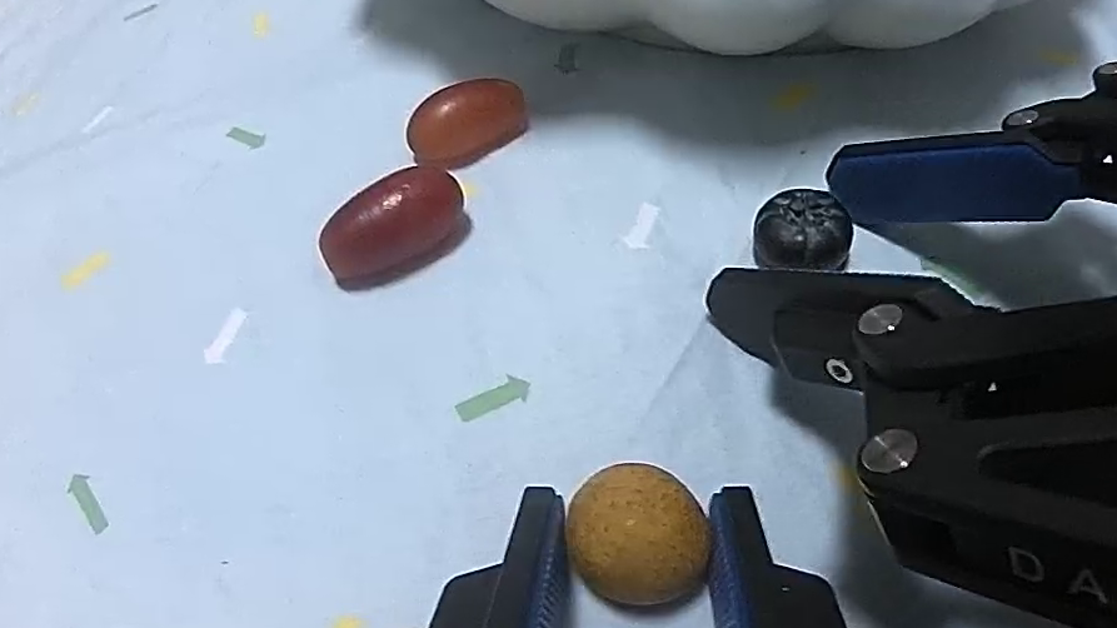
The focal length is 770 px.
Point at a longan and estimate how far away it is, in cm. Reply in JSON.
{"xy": [638, 551], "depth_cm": 11.0}
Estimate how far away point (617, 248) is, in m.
0.168
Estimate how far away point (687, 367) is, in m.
0.149
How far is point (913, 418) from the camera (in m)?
0.093
